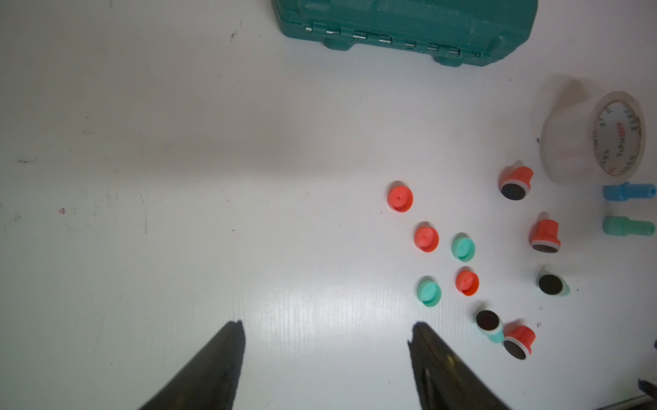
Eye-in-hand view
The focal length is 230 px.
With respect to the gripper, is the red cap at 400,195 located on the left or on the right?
Confirmed: right.

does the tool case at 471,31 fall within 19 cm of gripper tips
no

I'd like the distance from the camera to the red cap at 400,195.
Approximately 24.6 cm.

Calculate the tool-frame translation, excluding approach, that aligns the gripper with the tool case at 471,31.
Move the gripper 12.8 cm right and 12.5 cm up.

